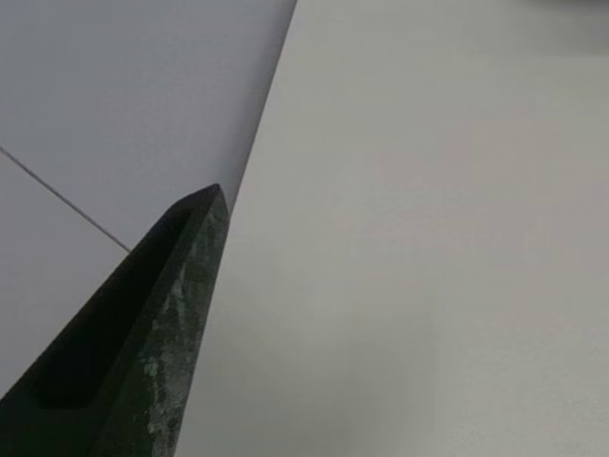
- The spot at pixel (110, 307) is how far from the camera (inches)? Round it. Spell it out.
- Four inches.
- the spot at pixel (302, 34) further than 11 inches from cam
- Yep.
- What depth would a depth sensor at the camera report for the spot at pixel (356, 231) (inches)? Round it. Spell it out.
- Sixteen inches.
